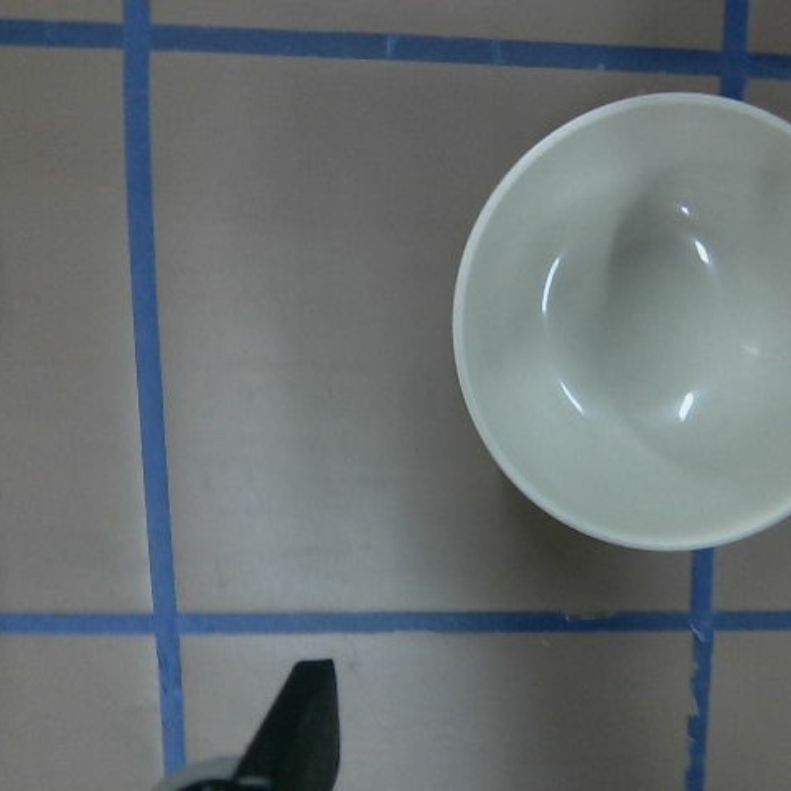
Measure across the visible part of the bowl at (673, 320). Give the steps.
Physical size ~ 16.1 cm
Edge pixels: (673, 94), (673, 549)
Size in the image = 549 - 94 = 455 px
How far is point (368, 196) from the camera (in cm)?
31.3
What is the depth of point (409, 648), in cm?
34.5
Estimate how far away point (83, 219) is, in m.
0.307
